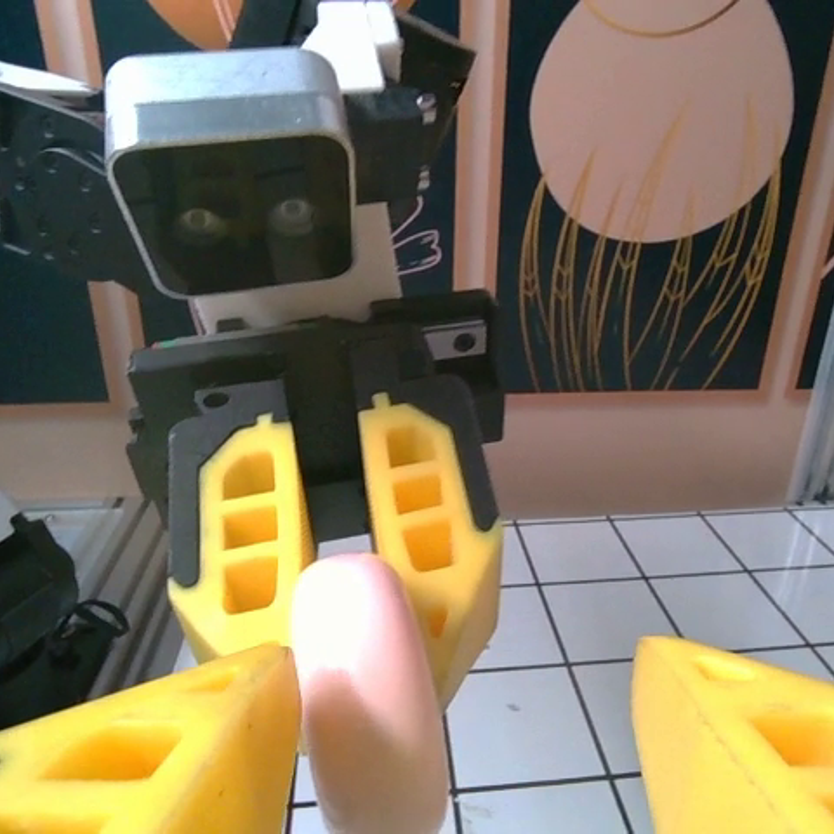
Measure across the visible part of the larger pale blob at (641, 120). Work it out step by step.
True size ~ 25.7 cm
Endpoints: (530, 120), (791, 120)
Size in the image = 791 - 530 = 261 px
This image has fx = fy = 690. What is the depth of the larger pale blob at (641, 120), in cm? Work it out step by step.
Depth = focal length * true size / size in the image = 690 * 25.7 / 261 = 67.9 cm
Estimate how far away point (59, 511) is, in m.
0.701
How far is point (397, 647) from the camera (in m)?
0.098
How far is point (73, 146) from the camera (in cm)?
22.8
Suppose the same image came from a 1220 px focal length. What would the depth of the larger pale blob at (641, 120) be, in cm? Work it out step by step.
Depth = focal length * true size / size in the image = 1220 * 25.7 / 261 = 120.1 cm
